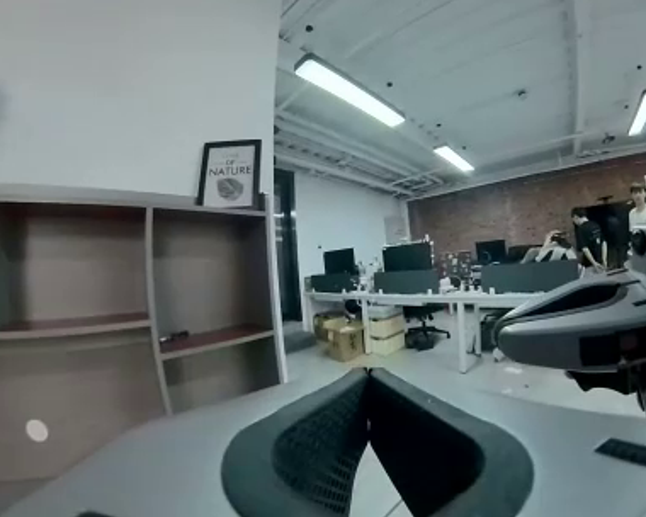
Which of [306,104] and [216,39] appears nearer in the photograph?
[216,39]

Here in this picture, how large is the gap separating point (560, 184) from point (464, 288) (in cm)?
358.2

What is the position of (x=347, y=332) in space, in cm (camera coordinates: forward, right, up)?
(306.9, 28.5, -90.1)

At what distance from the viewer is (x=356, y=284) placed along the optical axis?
3.367 metres

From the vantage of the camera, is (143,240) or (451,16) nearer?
(143,240)

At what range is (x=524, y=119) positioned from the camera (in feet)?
8.639

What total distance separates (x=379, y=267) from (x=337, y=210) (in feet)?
5.725

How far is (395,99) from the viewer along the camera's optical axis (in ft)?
8.420

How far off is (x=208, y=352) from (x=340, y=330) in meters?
2.579

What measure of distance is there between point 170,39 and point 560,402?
2862 millimetres

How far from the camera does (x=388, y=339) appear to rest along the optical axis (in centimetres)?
309.6

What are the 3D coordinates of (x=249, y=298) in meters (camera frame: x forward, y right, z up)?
(0.711, -0.205, -0.110)

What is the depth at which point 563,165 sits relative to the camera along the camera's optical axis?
10.930 ft

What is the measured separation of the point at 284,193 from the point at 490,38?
11.083 feet

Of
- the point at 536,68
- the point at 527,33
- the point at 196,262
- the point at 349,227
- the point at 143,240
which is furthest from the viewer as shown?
the point at 349,227

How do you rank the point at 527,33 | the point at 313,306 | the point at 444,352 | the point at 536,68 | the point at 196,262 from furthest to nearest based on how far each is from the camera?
the point at 313,306 > the point at 444,352 > the point at 536,68 > the point at 527,33 > the point at 196,262

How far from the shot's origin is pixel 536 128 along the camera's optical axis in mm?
2786

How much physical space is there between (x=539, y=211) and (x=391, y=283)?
3.552 meters

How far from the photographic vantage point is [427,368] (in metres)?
2.464

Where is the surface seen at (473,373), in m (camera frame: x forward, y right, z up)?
(2.136, 1.425, -1.144)

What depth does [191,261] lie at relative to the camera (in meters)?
0.619

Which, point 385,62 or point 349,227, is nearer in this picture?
point 385,62

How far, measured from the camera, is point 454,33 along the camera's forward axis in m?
1.520
